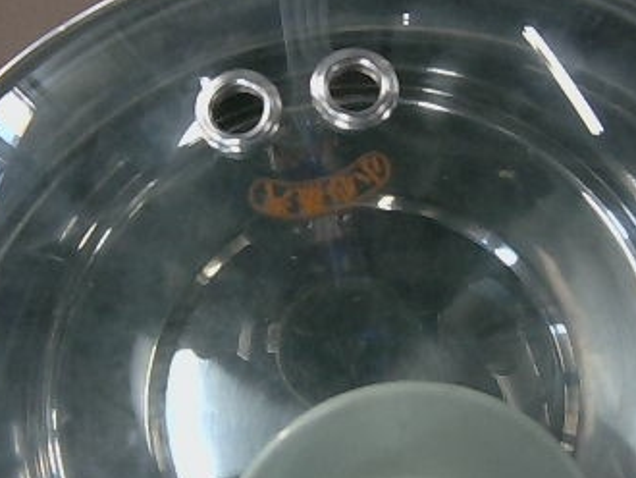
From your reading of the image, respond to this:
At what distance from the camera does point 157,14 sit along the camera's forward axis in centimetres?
19.2

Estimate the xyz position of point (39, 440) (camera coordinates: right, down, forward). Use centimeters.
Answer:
(-7.3, 5.3, 23.8)

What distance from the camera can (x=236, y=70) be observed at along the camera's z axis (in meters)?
0.208

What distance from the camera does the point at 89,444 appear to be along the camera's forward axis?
25.0 cm

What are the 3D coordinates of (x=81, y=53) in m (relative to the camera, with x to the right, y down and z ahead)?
(-0.050, -0.039, 0.190)

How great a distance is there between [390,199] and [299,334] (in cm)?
5.1

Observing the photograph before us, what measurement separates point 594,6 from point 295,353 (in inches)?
5.38

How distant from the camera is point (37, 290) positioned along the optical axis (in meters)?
0.225

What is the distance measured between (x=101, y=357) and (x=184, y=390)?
0.099ft

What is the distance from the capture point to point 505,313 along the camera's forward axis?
0.272m

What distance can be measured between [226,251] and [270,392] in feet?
0.154

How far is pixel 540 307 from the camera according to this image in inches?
10.59

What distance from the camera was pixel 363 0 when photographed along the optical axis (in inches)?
7.78

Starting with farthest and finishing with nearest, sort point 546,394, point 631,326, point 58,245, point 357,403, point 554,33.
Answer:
point 546,394 → point 631,326 → point 58,245 → point 554,33 → point 357,403

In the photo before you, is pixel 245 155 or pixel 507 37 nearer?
pixel 507 37

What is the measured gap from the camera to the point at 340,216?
0.260 meters

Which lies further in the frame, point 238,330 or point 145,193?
point 238,330

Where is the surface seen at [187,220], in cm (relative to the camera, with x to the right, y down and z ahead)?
(-3.6, -0.5, 24.7)

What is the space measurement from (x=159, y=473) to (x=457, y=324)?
0.100m

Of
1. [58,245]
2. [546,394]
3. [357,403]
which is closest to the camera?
[357,403]

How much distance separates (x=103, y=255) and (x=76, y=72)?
0.061 metres

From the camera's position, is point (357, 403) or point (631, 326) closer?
point (357, 403)

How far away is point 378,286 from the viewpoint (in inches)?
10.57
